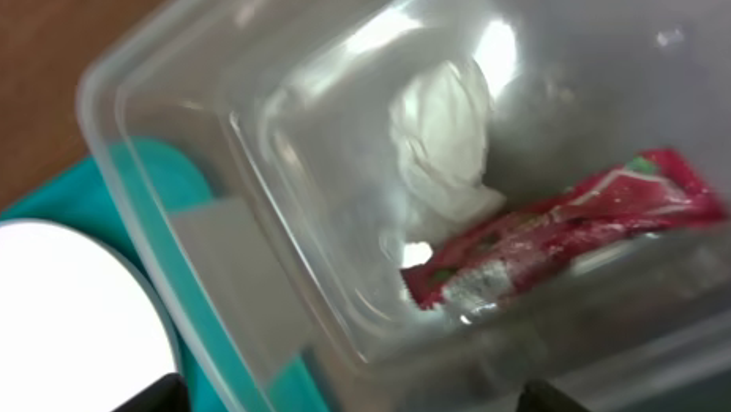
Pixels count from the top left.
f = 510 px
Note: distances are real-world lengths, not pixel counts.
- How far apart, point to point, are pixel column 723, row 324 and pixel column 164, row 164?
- 211 millimetres.
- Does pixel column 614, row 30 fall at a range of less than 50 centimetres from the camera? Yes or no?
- Yes.
